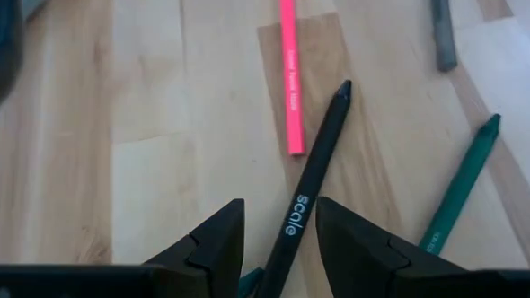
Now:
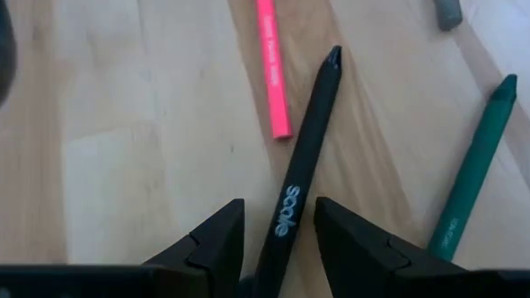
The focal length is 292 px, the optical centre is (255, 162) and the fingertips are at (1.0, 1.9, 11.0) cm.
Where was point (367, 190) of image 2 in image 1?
[366, 203]
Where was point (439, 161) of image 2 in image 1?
[429, 183]
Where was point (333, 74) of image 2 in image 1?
[343, 104]
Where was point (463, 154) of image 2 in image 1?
[450, 180]
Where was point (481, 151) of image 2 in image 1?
[466, 177]
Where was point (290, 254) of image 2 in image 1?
[297, 252]
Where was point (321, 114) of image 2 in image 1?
[330, 136]
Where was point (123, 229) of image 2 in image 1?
[158, 223]
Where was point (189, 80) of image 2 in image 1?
[220, 101]
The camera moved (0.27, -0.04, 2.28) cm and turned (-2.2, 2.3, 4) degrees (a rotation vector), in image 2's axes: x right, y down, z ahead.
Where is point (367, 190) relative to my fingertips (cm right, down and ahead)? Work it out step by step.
Match in image 1: (366, 203)
Lens distortion: small, but there's too little parallax to triangulate reliably
Estimated depth ≈ 11.2 cm
Right of the camera = (x - centre x) * depth / focal length = (367 - 255) * 11.2 / 292 = 4.3 cm
Down from the camera = (y - centre y) * depth / focal length = (190 - 162) * 11.2 / 292 = 1.1 cm
Offset = (right, down, depth) - fingertips = (4.3, 1.1, 11.2) - (1.0, 1.9, 11.0) = (3.3, -0.8, 0.2) cm
Is that point where the fingertips would close? maybe
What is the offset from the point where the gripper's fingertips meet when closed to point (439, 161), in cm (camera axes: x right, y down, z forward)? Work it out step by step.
Match in image 1: (429, 183)
Lens distortion: small
With the camera's turn undone = (429, 183) rotated by (2.2, -2.3, -4) degrees = (414, 160)
Shift in x = 414 - 439 = -25 px
Pixels from centre = 414 - 255 = 159 px
Depth = (focal length * move right - pixels from centre * move ahead) / shift = (292 * 0.27 - 159 * 2.28) / (-25) = (78.84 - 362.52) / (-25) = -283.68 / (-25) = 11.3 cm
Right of the camera = (x - centre x) * depth / focal length = (439 - 255) * 11.3 / 292 = 7.1 cm
Down from the camera = (y - centre y) * depth / focal length = (161 - 162) * 11.3 / 292 = 0.0 cm
Offset = (right, down, depth) - fingertips = (7.1, 0.0, 11.3) - (1.0, 1.9, 11.0) = (6.1, -1.9, 0.3) cm
Is that point where the fingertips would close? no
